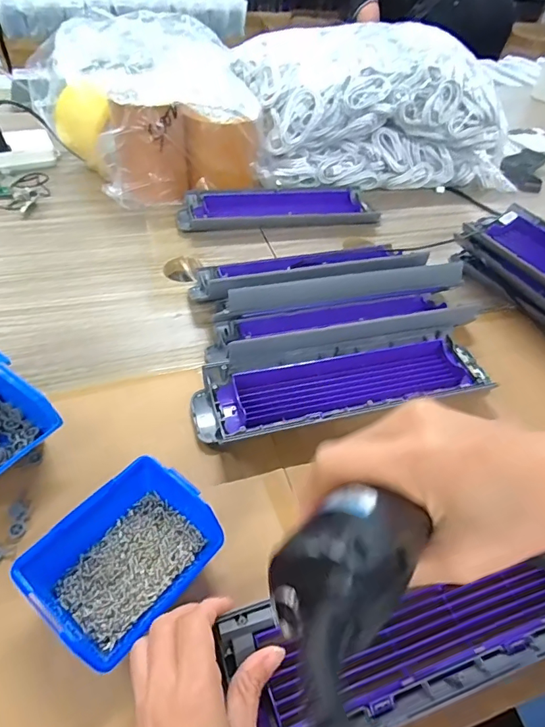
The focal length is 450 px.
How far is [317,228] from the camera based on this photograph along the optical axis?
0.661m

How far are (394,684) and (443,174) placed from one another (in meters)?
0.774

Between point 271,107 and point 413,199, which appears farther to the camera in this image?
point 413,199

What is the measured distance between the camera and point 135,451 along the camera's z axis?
1.267ft

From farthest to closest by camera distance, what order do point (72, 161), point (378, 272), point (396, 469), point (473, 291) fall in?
point (72, 161)
point (473, 291)
point (378, 272)
point (396, 469)

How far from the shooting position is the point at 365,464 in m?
0.177

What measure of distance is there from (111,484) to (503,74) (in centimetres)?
210.6

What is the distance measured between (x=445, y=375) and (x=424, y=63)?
0.551 m

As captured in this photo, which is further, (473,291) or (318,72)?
(318,72)

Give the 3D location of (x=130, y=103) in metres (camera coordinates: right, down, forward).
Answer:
(-0.182, -0.334, 0.583)

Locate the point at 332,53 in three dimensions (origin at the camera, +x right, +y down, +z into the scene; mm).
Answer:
(95, -493, 723)

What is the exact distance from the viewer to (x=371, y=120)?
0.689 metres

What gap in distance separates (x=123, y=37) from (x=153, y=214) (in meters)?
0.351

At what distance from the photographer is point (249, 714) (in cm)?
24.1

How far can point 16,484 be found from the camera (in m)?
0.353

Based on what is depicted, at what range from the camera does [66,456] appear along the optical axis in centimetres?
37.6

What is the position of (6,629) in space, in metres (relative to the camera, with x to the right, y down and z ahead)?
(-0.170, 0.170, 0.291)

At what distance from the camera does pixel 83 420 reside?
397 mm

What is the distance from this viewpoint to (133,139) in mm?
602

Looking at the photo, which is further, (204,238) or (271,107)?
(271,107)

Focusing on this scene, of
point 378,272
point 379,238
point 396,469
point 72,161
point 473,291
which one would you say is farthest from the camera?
point 72,161

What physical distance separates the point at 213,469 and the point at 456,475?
242mm

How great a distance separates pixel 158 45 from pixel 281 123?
0.300 metres
